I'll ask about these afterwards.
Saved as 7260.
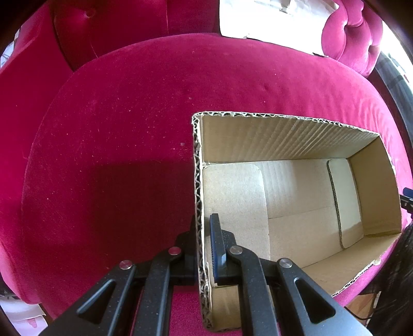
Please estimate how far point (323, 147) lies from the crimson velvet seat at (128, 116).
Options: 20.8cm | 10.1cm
20.8cm

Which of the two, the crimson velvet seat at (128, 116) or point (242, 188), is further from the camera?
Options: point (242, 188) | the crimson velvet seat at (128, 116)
the crimson velvet seat at (128, 116)

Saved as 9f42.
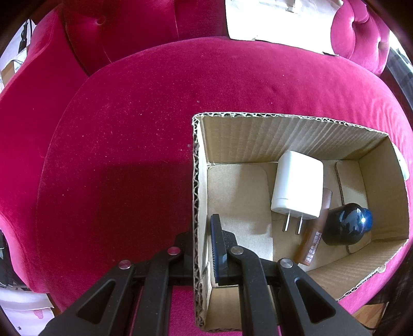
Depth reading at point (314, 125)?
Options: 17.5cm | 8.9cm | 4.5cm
8.9cm

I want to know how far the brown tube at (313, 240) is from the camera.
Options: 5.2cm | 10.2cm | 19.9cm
10.2cm

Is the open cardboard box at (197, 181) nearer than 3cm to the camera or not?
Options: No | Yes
No

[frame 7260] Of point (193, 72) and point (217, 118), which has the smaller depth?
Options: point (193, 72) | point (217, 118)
point (217, 118)

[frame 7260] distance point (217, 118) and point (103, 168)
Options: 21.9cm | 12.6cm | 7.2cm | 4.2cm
12.6cm

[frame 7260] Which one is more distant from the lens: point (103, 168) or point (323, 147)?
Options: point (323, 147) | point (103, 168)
point (103, 168)

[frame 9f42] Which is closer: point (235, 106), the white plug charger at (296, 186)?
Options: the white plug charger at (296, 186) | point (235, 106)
the white plug charger at (296, 186)

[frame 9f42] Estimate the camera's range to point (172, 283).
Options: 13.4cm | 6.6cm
6.6cm

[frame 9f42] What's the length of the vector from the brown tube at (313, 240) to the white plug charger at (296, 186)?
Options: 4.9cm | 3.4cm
4.9cm

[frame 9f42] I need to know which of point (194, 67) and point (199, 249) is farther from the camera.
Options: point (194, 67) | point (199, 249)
point (194, 67)

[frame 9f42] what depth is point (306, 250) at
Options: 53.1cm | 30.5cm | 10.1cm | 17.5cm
10.1cm

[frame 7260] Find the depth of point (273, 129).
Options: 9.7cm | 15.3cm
9.7cm

